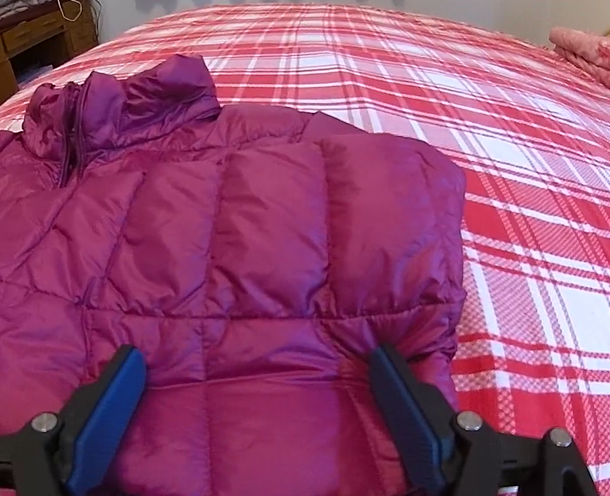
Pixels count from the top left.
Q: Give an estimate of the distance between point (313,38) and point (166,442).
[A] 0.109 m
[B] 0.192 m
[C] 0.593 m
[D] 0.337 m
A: C
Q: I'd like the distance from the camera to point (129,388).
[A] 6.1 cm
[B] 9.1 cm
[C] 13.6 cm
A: B
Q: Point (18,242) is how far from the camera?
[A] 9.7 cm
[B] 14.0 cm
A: B
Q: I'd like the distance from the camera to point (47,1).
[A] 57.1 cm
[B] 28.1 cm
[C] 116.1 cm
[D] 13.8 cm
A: C
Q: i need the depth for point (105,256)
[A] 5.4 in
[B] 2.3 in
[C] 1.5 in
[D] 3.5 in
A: A
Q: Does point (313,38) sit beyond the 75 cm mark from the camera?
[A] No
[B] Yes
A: A
